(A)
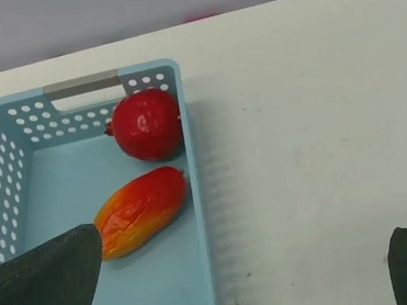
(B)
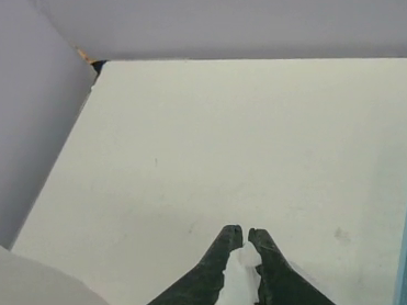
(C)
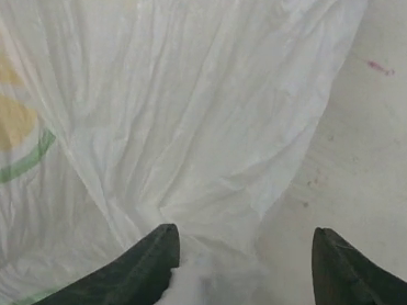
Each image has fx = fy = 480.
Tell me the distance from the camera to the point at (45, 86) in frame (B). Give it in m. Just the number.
0.853
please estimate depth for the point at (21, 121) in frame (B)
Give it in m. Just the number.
0.816
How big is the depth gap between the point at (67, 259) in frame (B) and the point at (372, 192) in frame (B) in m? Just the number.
0.145
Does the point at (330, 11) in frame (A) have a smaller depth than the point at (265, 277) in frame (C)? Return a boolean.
false
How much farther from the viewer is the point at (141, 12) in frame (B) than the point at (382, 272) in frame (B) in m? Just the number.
0.272
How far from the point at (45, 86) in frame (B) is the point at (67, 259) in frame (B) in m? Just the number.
0.325
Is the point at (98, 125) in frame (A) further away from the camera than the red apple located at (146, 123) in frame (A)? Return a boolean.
true
